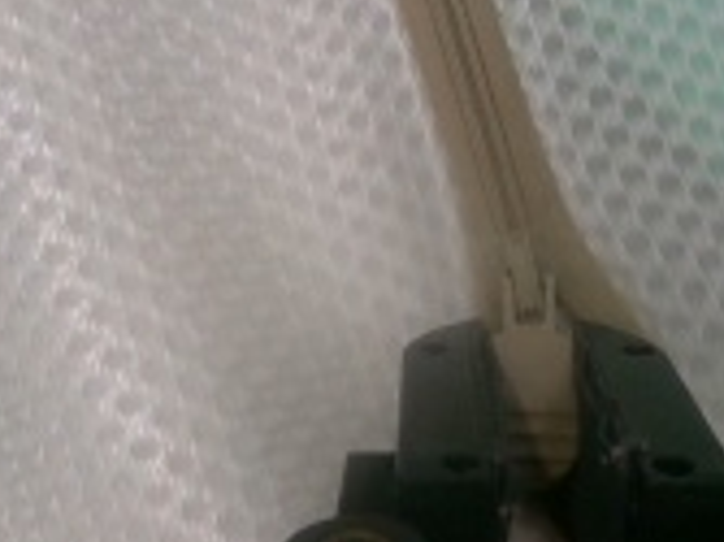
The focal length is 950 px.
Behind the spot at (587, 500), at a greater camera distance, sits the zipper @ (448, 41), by 3.4 cm.
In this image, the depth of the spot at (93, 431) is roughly 12.1 cm.
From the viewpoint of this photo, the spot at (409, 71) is 11.8 cm away.
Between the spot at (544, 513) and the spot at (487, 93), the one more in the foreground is the spot at (544, 513).
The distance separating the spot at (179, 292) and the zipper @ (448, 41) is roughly 4.7 cm.
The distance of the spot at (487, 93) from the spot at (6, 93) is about 6.4 cm.
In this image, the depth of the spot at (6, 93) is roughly 13.2 cm.
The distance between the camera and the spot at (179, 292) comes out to 12.6 cm.
